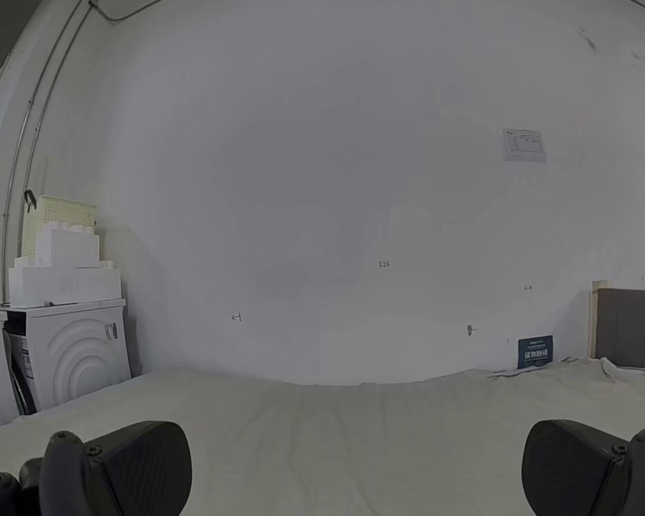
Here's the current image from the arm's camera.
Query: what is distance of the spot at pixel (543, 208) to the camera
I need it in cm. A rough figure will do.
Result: 105
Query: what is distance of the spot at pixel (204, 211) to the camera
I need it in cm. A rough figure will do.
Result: 134
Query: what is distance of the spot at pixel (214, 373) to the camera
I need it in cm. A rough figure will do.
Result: 126
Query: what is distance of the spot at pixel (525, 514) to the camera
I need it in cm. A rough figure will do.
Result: 28
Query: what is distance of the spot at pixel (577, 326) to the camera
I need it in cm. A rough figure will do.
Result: 98
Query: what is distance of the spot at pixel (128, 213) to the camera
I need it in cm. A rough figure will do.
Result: 144
